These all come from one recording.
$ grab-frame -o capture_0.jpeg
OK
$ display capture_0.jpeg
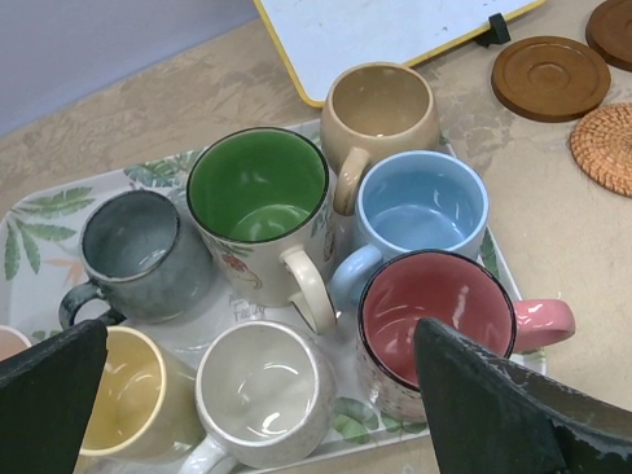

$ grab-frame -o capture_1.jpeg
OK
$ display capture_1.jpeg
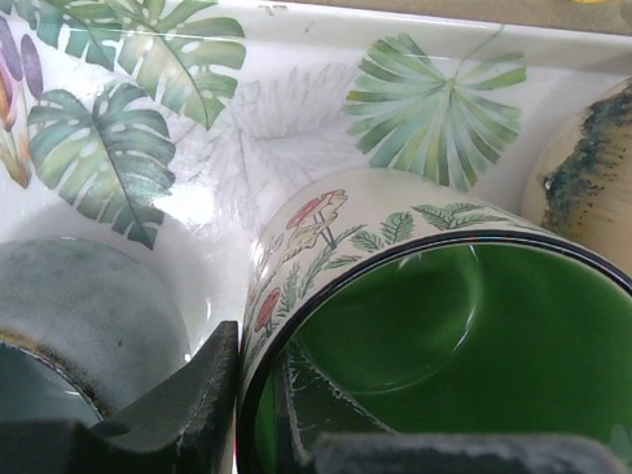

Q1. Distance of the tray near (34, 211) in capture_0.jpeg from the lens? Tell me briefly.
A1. Maybe 19.7 inches.

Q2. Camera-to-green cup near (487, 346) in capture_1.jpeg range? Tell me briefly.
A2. Maybe 6.9 inches.

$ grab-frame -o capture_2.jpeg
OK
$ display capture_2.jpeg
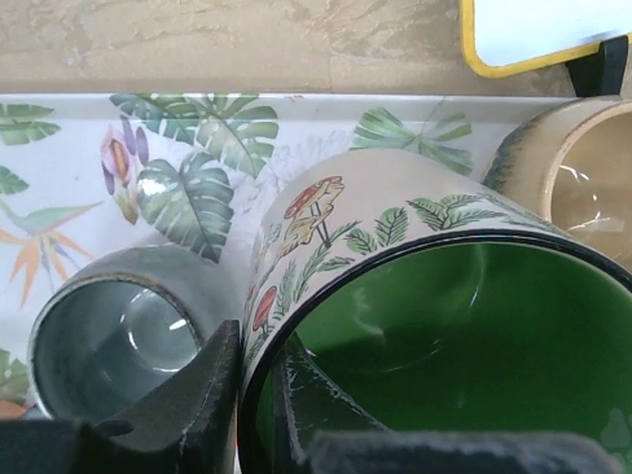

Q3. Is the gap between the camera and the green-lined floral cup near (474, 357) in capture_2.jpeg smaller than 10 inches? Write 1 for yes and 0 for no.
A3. 1

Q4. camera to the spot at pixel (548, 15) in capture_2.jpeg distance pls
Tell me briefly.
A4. 10.2 inches, roughly.

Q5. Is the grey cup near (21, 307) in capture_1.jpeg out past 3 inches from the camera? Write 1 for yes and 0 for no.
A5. 1

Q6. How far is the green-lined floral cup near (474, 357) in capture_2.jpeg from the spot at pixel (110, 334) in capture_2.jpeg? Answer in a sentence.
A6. It comes to 7.8 inches.

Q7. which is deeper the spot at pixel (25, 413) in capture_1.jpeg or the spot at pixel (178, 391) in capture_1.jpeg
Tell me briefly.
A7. the spot at pixel (25, 413) in capture_1.jpeg

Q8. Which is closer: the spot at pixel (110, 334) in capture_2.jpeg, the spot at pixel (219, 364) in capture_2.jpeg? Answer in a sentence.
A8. The spot at pixel (219, 364) in capture_2.jpeg is nearer.

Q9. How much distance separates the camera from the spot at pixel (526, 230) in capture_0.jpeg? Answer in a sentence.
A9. It's 17.6 inches away.

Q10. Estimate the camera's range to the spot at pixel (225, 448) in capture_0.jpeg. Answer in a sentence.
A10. It's about 11.9 inches away.

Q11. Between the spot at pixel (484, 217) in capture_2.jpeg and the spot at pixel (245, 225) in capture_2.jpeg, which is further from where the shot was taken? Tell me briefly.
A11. The spot at pixel (245, 225) in capture_2.jpeg, I'd say.

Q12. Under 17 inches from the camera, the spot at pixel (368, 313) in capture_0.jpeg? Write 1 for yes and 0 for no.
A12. 1

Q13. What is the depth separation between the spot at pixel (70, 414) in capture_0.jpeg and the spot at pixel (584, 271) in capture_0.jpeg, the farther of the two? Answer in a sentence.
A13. I'd say 12.0 inches.

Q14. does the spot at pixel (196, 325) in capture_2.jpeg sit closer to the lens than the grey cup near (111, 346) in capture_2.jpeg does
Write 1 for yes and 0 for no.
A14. 1

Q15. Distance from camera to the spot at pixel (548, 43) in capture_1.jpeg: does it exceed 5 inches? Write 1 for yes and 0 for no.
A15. 1

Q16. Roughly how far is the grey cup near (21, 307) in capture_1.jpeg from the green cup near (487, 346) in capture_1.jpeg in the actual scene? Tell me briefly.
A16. Around 5.8 inches, point to point.

